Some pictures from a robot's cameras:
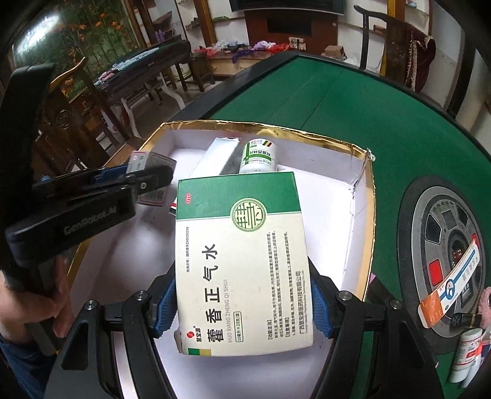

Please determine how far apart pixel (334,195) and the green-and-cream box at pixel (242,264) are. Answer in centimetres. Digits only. 12.0
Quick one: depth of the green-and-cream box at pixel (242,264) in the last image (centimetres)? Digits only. 8.6
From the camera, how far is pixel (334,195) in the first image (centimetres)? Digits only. 16.1
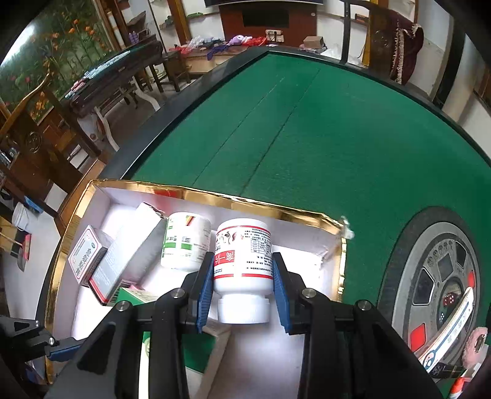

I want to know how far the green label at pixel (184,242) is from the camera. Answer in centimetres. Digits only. 11.3
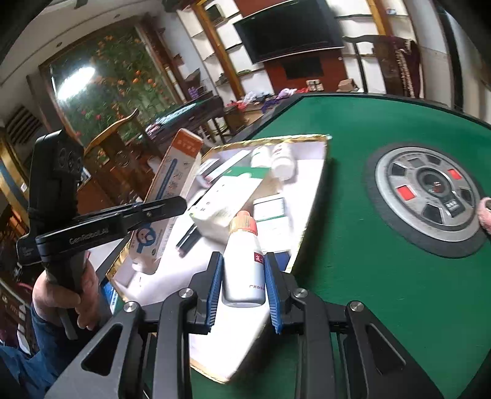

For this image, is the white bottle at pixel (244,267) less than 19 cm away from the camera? yes
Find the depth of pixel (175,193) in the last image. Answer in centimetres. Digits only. 17.4
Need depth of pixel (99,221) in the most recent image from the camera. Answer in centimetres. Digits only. 10.2
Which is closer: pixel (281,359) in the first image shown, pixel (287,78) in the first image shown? pixel (281,359) in the first image shown
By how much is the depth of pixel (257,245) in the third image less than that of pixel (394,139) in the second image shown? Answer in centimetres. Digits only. 5.8
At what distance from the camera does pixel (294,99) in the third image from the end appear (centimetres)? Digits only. 25.7
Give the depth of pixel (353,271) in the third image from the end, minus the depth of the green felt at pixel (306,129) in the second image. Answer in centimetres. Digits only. -8.5
